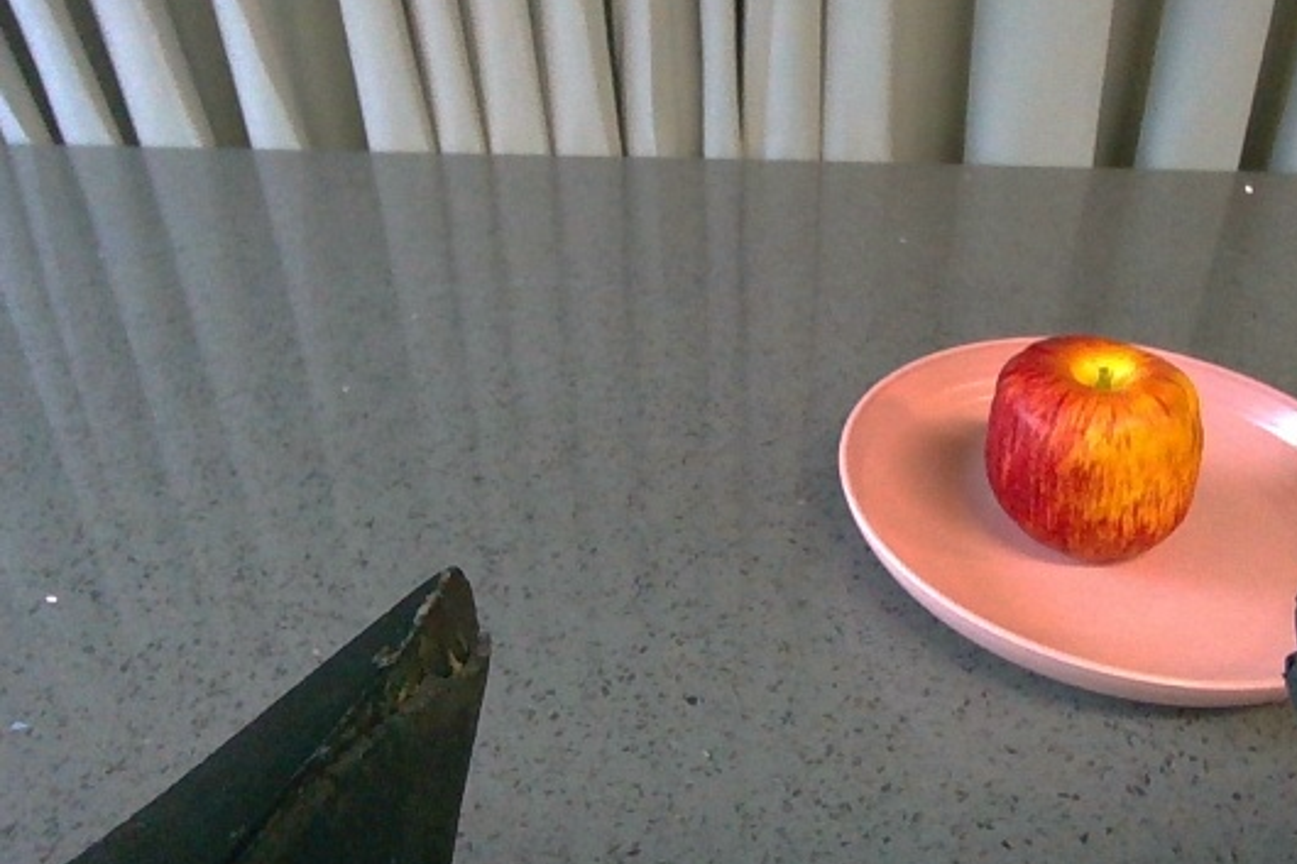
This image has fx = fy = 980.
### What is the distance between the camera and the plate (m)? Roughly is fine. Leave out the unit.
0.32

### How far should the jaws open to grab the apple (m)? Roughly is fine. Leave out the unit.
0.07

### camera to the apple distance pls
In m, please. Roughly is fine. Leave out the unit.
0.30

